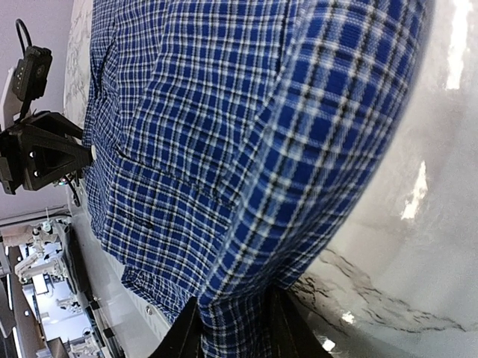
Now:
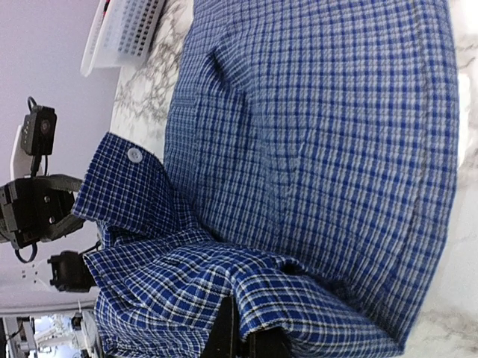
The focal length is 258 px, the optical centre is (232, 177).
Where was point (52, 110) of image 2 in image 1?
moved
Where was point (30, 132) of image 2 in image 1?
moved
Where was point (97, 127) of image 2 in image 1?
[59, 13]
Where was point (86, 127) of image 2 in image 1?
[48, 14]
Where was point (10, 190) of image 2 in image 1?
moved
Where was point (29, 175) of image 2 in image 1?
moved
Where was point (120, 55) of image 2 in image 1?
out of view
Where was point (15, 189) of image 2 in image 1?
moved
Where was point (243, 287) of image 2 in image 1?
moved
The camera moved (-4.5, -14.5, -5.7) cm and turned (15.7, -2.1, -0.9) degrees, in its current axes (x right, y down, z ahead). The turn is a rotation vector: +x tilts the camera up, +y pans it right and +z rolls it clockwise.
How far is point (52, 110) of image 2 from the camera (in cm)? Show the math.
Match in image 1: it moved, so can't triangulate
Depth by eye ≈ 23.0 cm
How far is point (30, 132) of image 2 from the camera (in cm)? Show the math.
Match in image 1: it moved, so can't triangulate
Depth by eye ≈ 20.7 cm
